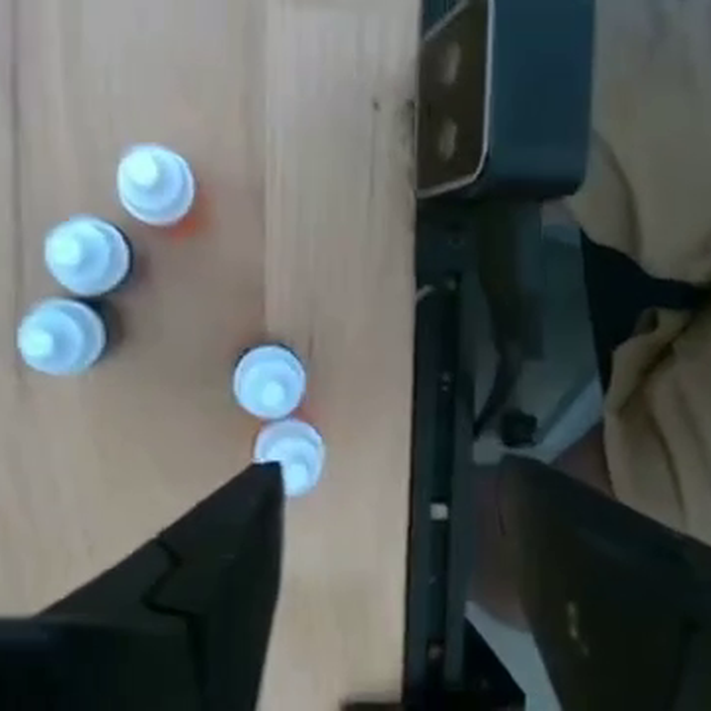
(1) i wonder if the white cap at (153, 176) is wider than 3.7 centimeters
Return a boolean.
Solution: False
(2) How wide is the small white-capped bottle at (60, 336), for grasping purposes, in centimetres? Number only.
Solution: 2.0
(3) Estimate how far from the lens the white cap at (153, 176) is. (Unit: centimetres) Number only.
Solution: 13.9
